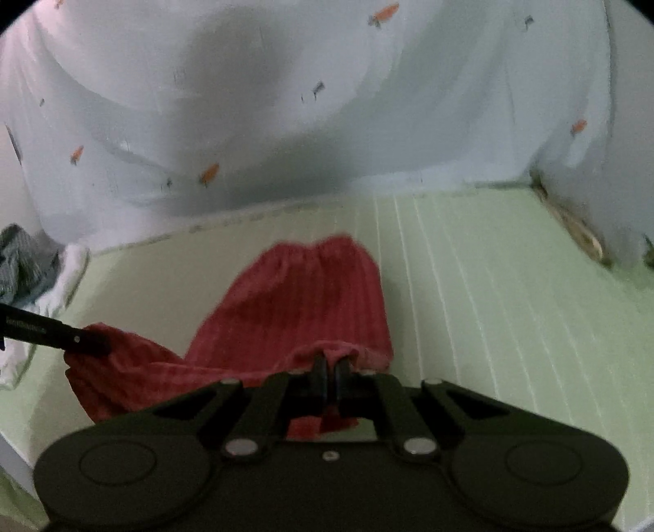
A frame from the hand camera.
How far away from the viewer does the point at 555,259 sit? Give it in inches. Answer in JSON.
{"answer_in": 14.8}

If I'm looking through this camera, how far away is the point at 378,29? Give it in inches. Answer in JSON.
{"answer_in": 15.4}

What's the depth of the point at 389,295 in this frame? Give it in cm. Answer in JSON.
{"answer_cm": 38.2}

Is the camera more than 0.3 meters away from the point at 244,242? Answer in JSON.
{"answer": true}

